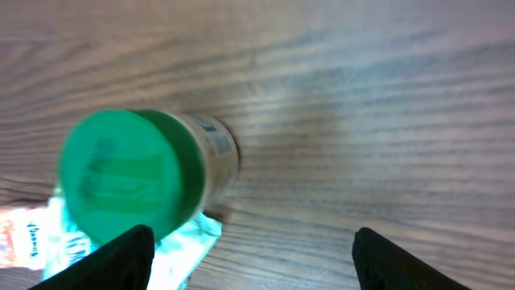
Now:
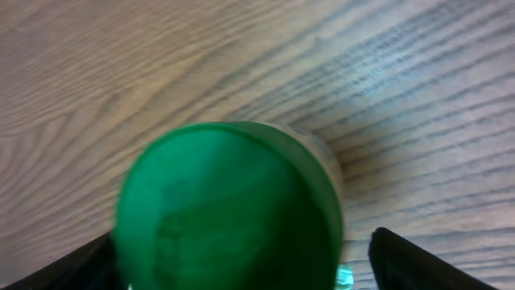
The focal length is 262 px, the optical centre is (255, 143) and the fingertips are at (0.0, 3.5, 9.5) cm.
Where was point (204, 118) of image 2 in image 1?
[155, 90]
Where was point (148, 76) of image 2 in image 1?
[118, 38]
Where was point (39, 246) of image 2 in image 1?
out of view
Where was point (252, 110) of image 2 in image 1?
[192, 97]
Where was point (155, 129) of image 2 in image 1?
[114, 84]
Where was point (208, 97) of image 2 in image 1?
[162, 74]
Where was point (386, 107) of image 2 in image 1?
[282, 127]
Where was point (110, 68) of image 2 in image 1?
[87, 19]
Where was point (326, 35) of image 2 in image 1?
[260, 60]
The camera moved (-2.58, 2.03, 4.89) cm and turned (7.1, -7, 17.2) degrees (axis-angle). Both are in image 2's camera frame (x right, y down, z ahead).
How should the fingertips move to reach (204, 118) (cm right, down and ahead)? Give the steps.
Same point in image 1: (155, 90)
Lens distortion: small
Corrected for the turn = (155, 90) rotated by (-7.1, 7, -17.2) degrees = (185, 150)
Disparity in y = 150 - 118 = 32 px
Pixels from centre = 150 - 143 = 7 px
Depth = (focal length × move down - pixels from centre × move ahead) / disparity = (262 × 2.03 - 7 × 4.89) / 32 = (531.86 - 34.23) / 32 = 497.63 / 32 = 15.6 cm
Right of the camera = (x - centre x) × depth / focal length = (204 - 255) × 15.6 / 262 = -3.0 cm
Down from the camera = (y - centre y) × depth / focal length = (118 - 143) × 15.6 / 262 = -1.5 cm
From the fingertips = (right, down, depth) - fingertips = (-3.0, -1.5, 15.6) - (0.0, 3.5, 9.5) = (-3.0, -5.0, 6.1) cm
Would the fingertips close on that exact spot? no
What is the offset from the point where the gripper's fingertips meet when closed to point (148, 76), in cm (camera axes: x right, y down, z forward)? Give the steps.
Same point in image 1: (118, 38)
Lens distortion: small
Corrected for the turn = (118, 38) rotated by (-7.1, 7, -17.2) degrees = (142, 115)
Disparity in y = 115 - 76 = 39 px
Pixels from centre = 115 - 143 = -28 px
Depth = (focal length × move down - pixels from centre × move ahead) / disparity = (262 × 2.03 - (-28) × 4.89) / 39 = (531.86 - (-136.92)) / 39 = 668.78 / 39 = 17.1 cm
Right of the camera = (x - centre x) × depth / focal length = (148 - 255) × 17.1 / 262 = -7.0 cm
Down from the camera = (y - centre y) × depth / focal length = (76 - 143) × 17.1 / 262 = -4.4 cm
From the fingertips = (right, down, depth) - fingertips = (-7.0, -4.4, 17.1) - (0.0, 3.5, 9.5) = (-7.0, -7.9, 7.6) cm
Would the fingertips close on that exact spot? no
